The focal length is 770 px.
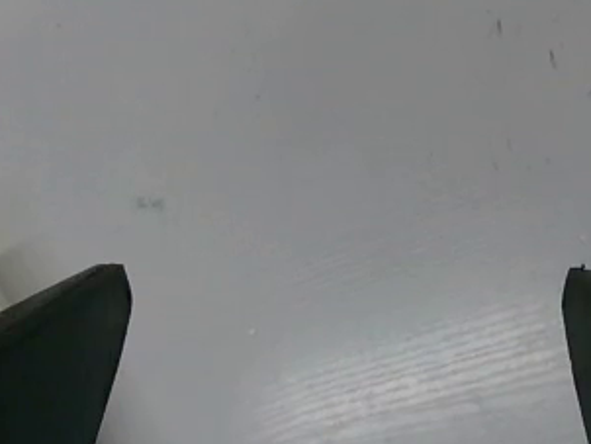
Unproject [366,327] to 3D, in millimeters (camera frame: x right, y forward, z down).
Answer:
(41, 442, 60)

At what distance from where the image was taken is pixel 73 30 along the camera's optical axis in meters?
0.59

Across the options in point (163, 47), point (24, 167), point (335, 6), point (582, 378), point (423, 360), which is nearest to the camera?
point (582, 378)

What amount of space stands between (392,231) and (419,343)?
0.212 ft

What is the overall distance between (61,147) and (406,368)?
312 millimetres

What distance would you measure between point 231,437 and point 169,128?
0.682 ft

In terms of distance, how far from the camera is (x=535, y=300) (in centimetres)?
39.3

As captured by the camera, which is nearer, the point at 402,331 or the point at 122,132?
the point at 402,331

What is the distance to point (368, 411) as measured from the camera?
436 mm

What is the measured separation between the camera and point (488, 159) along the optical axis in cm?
41.4

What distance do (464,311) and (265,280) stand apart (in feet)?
0.43

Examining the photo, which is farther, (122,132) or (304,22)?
(122,132)

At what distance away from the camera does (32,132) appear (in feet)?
1.97

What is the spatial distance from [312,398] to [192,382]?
88mm

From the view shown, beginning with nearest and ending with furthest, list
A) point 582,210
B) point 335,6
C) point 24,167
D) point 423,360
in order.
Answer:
point 582,210, point 423,360, point 335,6, point 24,167

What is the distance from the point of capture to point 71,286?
0.439 ft

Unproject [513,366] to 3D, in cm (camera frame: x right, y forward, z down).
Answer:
(11.4, 39.6, 7.6)

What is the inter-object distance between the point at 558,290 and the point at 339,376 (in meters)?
0.14

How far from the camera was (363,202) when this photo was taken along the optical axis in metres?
0.45

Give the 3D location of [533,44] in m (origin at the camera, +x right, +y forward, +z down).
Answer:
(0.130, 0.406, -0.097)

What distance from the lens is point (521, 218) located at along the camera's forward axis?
0.40 meters

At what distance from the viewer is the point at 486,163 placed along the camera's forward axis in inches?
16.30

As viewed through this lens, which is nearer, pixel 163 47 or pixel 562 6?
pixel 562 6
